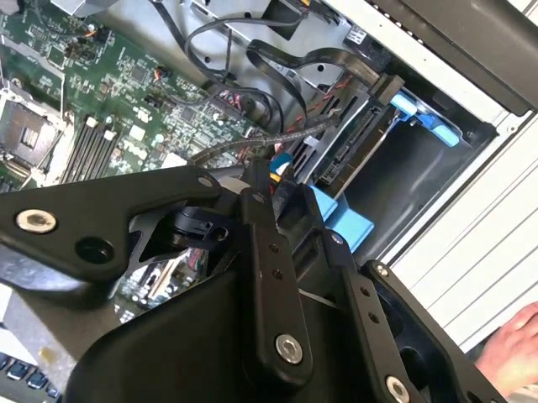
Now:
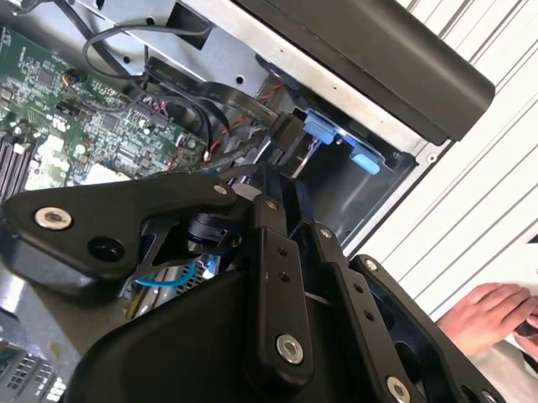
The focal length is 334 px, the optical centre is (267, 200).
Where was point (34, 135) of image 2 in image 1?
[121, 125]
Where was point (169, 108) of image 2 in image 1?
[242, 102]
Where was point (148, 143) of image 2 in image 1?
[219, 135]
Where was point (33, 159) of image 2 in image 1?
[116, 147]
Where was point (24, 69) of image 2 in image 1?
[121, 66]
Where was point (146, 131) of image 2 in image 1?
[220, 123]
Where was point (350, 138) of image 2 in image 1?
[430, 113]
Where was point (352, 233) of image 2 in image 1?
[427, 206]
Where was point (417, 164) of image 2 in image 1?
[497, 134]
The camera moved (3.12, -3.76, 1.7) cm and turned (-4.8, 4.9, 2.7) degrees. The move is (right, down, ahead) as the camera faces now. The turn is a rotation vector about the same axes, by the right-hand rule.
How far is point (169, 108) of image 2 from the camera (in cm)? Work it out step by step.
Same point in image 1: (242, 102)
Lens distortion: small
With the camera's turn undone = (242, 102) rotated by (4.8, -4.9, -2.7) degrees = (206, 72)
Shift in x = 206 - 169 = 37 px
Pixels from centre = 206 - 267 = -61 px
Depth = (focal length · move right - pixels from centre · move ahead) / shift = (334 · 3.12 - (-61) · 1.7) / 37 = (1042.08 - (-103.7)) / 37 = 1145.78 / 37 = 31.0 cm
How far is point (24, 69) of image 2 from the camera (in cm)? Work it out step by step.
Same point in image 1: (121, 66)
Lens distortion: small
With the camera's turn undone = (121, 66) rotated by (4.8, -4.9, -2.7) degrees = (72, 34)
Shift in x = 72 - 24 = 48 px
Pixels from centre = 72 - 267 = -195 px
Depth = (focal length · move right - pixels from centre · move ahead) / shift = (334 · 3.12 - (-195) · 1.7) / 48 = (1042.08 - (-331.5)) / 48 = 1373.58 / 48 = 28.6 cm
